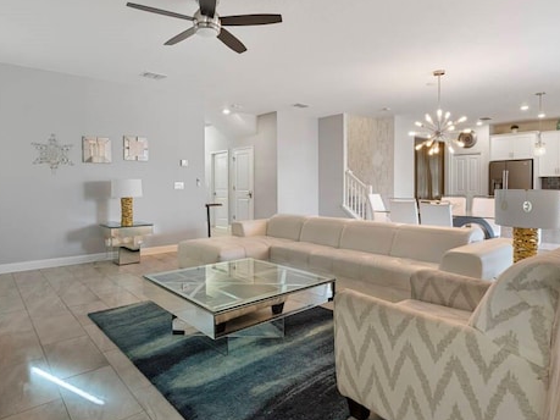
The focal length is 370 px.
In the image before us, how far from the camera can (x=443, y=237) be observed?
3.59 meters

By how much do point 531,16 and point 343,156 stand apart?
491 centimetres

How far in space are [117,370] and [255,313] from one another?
1.03m

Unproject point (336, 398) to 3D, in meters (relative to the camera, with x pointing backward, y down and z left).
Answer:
(-2.13, 1.06, -0.32)

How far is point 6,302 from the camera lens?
3.72 metres

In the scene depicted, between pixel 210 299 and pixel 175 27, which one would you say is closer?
pixel 210 299

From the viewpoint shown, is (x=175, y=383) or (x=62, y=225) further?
(x=62, y=225)

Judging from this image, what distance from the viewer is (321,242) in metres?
4.54

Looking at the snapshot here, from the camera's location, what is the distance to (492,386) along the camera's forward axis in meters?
1.39

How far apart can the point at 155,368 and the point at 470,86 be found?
588 centimetres

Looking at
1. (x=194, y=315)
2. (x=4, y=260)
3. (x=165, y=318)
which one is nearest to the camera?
(x=194, y=315)

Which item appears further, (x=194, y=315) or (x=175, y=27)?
(x=175, y=27)

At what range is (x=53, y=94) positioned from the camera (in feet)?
16.6

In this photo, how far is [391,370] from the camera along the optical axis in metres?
1.67

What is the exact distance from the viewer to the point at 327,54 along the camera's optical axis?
14.4ft

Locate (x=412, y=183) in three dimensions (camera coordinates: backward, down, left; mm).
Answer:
(-9305, -680, -3370)

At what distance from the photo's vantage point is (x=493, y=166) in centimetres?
924

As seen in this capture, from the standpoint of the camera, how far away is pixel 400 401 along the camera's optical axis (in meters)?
1.66

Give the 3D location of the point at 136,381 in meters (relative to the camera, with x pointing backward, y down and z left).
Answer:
(-2.32, 1.07, 0.90)

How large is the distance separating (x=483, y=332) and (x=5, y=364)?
2.92 meters

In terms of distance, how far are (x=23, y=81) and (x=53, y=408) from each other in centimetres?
456

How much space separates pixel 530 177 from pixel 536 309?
358 inches

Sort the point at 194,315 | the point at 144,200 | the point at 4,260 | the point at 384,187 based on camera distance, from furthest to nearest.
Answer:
1. the point at 384,187
2. the point at 144,200
3. the point at 4,260
4. the point at 194,315
